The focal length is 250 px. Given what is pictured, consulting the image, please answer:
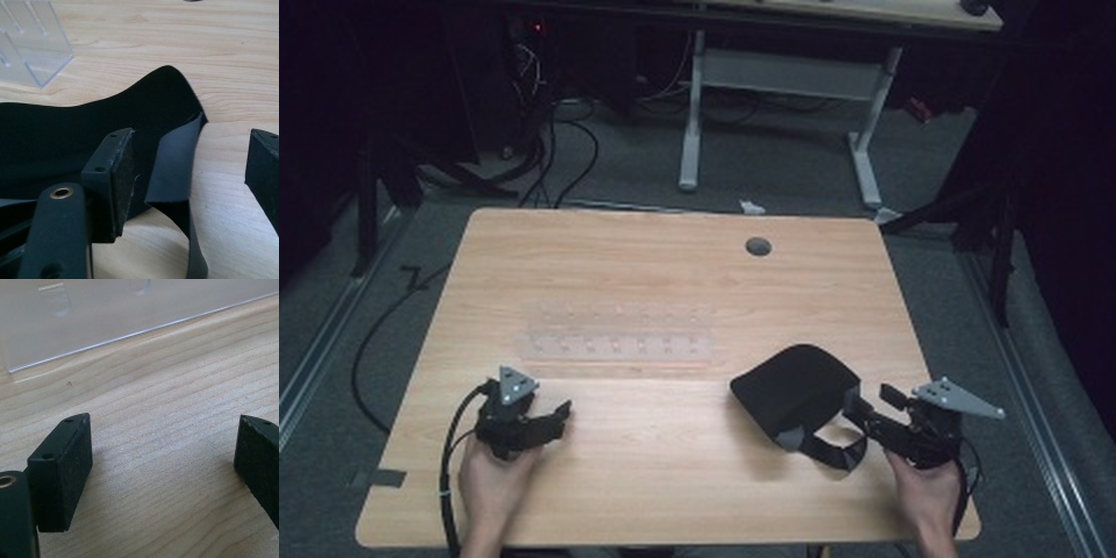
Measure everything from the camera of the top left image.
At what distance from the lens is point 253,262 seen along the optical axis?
0.137 metres

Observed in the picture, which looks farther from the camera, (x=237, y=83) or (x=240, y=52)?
(x=240, y=52)

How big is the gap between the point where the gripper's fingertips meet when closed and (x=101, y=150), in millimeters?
41

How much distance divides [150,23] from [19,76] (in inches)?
7.05

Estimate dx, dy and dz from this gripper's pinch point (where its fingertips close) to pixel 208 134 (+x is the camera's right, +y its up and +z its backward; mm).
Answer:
(36, 8, -94)

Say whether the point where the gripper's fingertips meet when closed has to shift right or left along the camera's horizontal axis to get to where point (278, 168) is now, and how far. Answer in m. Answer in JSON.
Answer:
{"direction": "right", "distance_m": 0.022}

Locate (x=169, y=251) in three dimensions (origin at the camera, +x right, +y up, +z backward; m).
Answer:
(0.018, -0.068, -0.151)

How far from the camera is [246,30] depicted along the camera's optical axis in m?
0.288

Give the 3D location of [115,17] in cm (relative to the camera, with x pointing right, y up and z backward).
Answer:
(-3.4, 17.8, -37.1)

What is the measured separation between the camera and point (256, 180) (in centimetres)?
9.0

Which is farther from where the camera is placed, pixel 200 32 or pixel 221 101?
pixel 200 32

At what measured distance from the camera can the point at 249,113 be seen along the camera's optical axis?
207 mm

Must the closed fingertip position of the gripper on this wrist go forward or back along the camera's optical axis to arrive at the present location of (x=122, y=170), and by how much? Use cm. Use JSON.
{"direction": "back", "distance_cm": 2.3}

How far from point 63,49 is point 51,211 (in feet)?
0.968

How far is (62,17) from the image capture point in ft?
1.330

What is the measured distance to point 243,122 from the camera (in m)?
0.202

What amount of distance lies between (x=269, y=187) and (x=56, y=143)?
188 millimetres

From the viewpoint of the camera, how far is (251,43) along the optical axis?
27.0 cm

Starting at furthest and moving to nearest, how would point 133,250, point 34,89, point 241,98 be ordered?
point 34,89, point 241,98, point 133,250

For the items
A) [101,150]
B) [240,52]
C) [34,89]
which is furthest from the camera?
[34,89]

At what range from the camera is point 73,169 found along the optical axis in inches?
8.24

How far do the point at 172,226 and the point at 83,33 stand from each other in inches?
11.84

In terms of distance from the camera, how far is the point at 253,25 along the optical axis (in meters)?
0.291

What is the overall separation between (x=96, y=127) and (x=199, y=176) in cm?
10.5

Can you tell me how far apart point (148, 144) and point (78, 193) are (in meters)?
0.141

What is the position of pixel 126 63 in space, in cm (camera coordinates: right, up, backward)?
(-1.4, 8.7, -29.1)

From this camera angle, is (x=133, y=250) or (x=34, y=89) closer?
(x=133, y=250)
